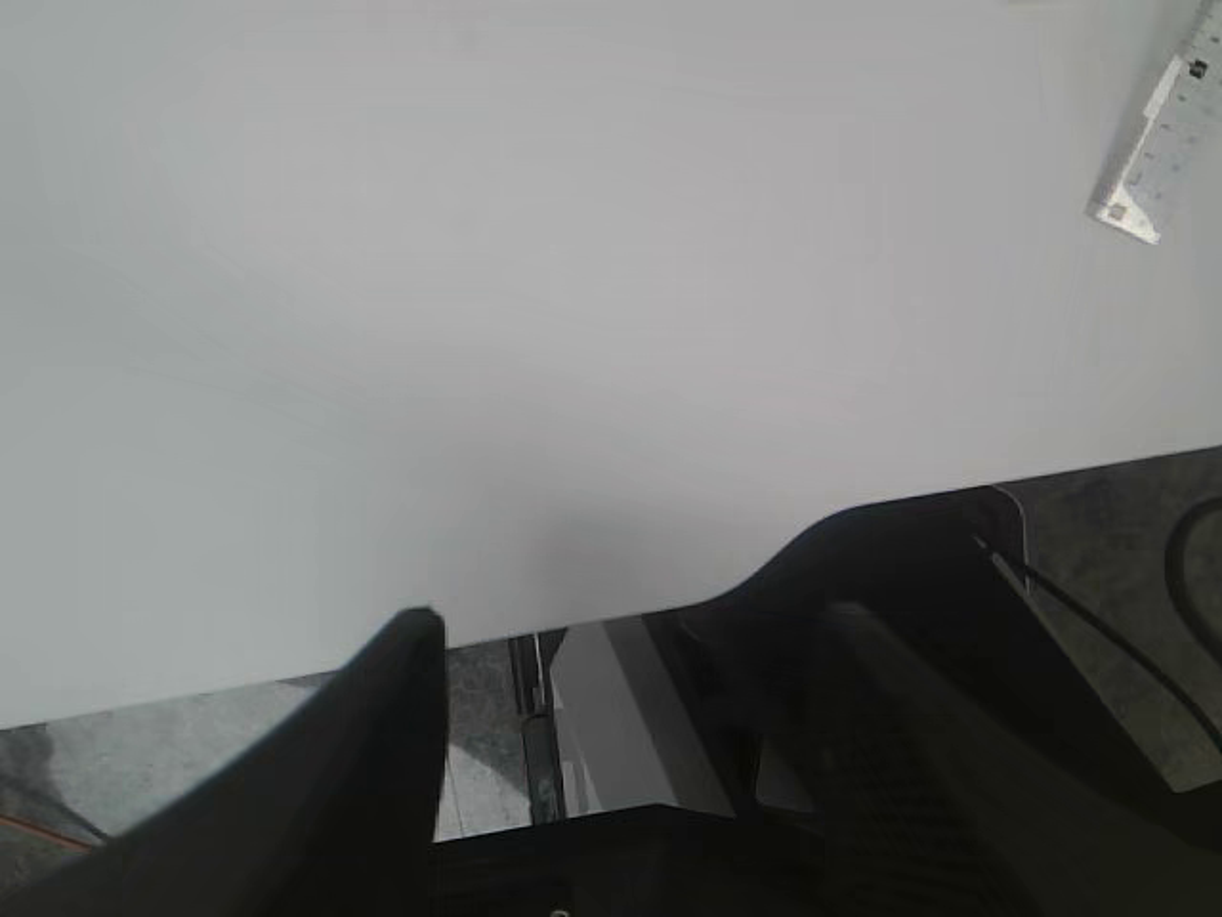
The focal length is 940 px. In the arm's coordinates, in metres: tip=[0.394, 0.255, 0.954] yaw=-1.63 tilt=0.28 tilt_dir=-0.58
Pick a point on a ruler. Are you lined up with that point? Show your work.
Ruler: at (1135, 195)
Spot straight below the gripper: (537, 453)
Error right in the picture ~ 0.207 m
Error up in the picture ~ 0.086 m
Picture right, in the arm's axes = (cos(yaw), sin(yaw)) = (cos(-1.63), sin(-1.63)) = (-0.059, -0.998)
Picture up, in the arm's axes = (-sin(yaw), cos(yaw)) = (0.998, -0.059)
Move = error right * picture right + error up * picture up = 0.207 * (-0.059, -0.998) + 0.086 * (0.998, -0.059) = (0.074, -0.212) m
Target = tip + move = (0.394, 0.255) + (0.074, -0.212) = (0.468, 0.043) m
Length of the move = sqrt(0.074**2 + (-0.212)**2) = 0.225 m
Lined up (within 0.02 m)? 0.225 >= 0.02, so no
